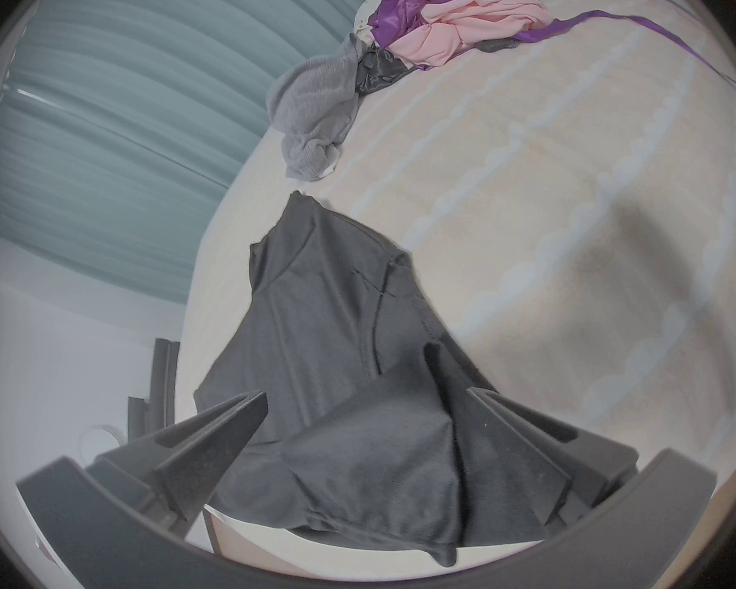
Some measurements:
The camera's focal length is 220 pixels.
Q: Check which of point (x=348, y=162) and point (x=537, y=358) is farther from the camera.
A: point (x=348, y=162)
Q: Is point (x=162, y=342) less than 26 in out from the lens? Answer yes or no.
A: no
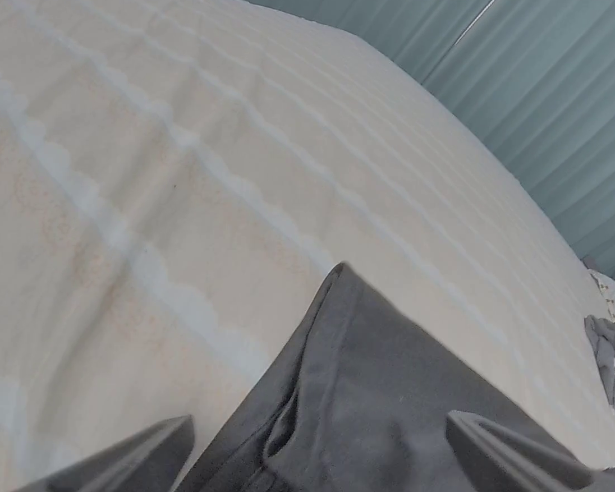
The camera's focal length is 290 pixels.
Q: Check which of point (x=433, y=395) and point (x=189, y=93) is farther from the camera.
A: point (x=189, y=93)
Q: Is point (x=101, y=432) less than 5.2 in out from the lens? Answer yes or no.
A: yes
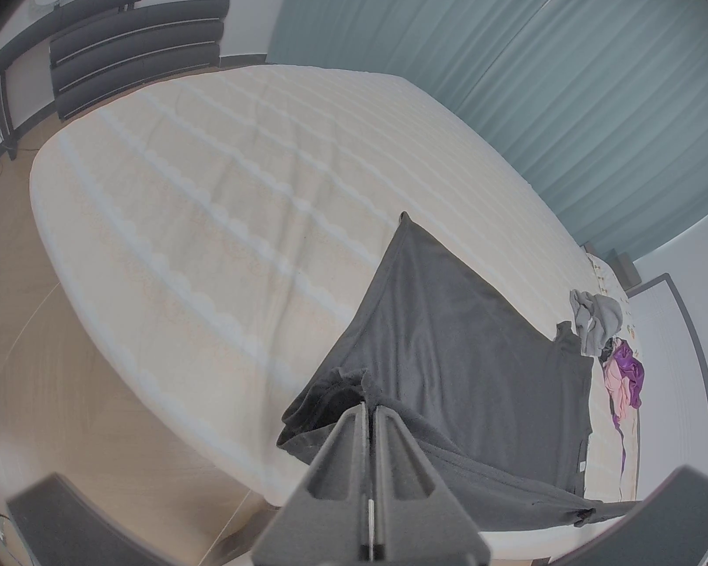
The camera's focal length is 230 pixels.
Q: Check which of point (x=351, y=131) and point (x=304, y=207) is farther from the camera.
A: point (x=351, y=131)
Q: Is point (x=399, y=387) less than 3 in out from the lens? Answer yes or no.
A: no
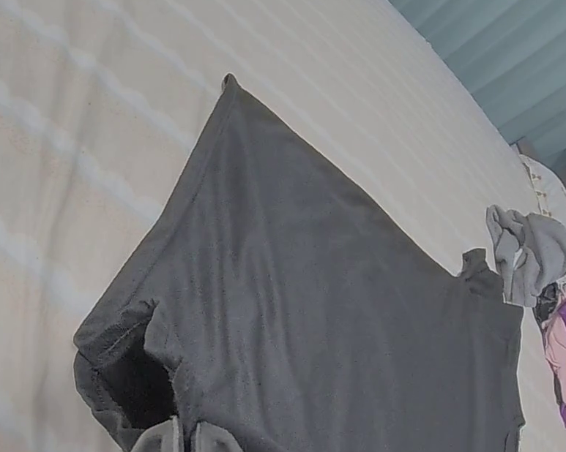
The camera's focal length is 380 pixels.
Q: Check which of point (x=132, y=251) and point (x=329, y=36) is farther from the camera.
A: point (x=329, y=36)
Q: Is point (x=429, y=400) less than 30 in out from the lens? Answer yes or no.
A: yes
